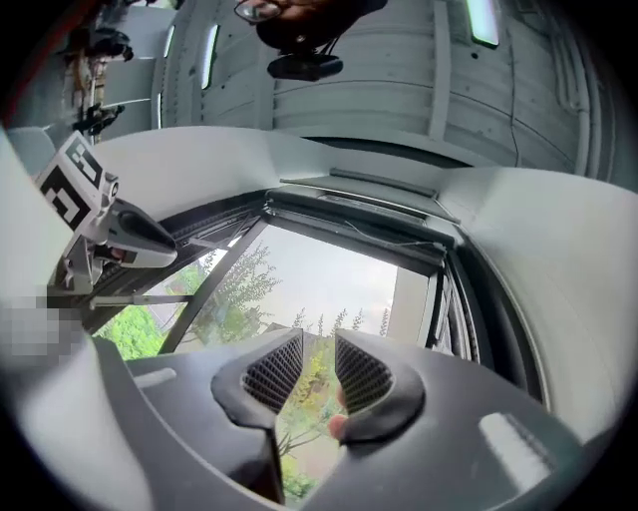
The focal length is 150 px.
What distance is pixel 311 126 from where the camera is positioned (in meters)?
1.046

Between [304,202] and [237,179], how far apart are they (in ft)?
0.831

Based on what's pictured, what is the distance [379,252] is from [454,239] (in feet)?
0.746

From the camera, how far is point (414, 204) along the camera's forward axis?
1.603 ft

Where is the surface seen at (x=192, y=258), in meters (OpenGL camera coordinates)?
(-0.402, -0.010, -0.402)

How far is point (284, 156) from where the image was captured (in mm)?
601

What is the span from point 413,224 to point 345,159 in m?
0.838

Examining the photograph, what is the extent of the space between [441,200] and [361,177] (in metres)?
0.526

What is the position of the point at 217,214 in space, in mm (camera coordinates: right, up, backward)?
(-314, 131, -412)

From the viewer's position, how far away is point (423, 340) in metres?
0.279

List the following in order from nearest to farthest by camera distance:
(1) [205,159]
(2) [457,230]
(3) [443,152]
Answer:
(1) [205,159] → (2) [457,230] → (3) [443,152]

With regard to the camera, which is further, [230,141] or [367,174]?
[367,174]

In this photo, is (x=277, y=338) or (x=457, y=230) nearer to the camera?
(x=277, y=338)

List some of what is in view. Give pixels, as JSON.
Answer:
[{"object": "thin bar", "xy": [360, 205]}]

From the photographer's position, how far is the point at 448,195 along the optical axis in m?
0.585

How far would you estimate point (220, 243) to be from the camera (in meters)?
0.475

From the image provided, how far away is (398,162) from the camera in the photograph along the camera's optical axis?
822mm

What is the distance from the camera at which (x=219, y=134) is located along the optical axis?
32.7cm
